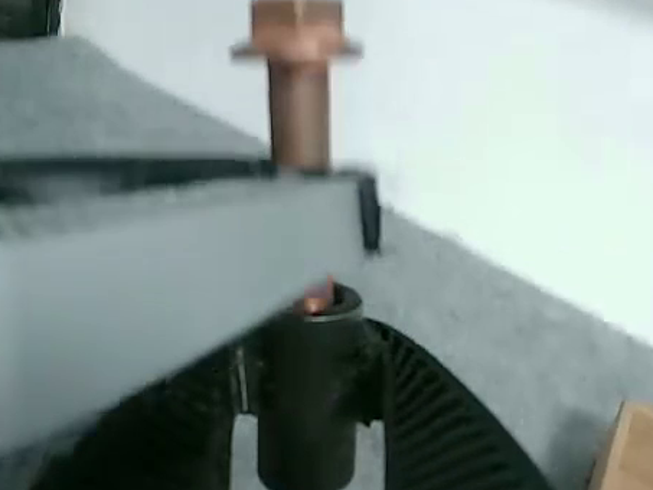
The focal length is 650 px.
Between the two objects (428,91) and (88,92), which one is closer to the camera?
(428,91)

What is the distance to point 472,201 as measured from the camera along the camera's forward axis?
510 mm

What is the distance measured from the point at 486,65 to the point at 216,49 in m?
0.271

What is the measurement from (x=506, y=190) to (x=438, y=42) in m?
0.124

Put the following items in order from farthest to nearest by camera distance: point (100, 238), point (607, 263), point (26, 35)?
point (26, 35) → point (607, 263) → point (100, 238)

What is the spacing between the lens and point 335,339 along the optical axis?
0.113m

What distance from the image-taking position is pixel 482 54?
468 mm

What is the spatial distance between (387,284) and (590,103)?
0.187 m

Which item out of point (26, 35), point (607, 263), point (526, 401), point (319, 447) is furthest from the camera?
point (26, 35)

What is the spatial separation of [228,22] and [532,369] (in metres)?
0.405

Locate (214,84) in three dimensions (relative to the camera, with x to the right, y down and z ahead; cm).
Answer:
(-11.0, -15.7, 62.9)

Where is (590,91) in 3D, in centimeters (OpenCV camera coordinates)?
(18.0, -10.5, 43.5)

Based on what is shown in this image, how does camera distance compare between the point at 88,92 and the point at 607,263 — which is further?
the point at 88,92

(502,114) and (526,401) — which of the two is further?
(502,114)

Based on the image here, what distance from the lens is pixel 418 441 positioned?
0.095m

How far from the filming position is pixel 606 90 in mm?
429

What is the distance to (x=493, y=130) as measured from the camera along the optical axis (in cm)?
48.2

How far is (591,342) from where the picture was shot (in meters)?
0.451

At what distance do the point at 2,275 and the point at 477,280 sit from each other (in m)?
0.451

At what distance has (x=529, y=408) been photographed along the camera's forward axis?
380mm

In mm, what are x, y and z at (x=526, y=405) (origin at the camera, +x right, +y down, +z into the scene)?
(116, 93, 381)

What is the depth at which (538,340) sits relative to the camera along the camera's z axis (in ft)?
1.443

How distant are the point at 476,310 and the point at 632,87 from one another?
0.594ft
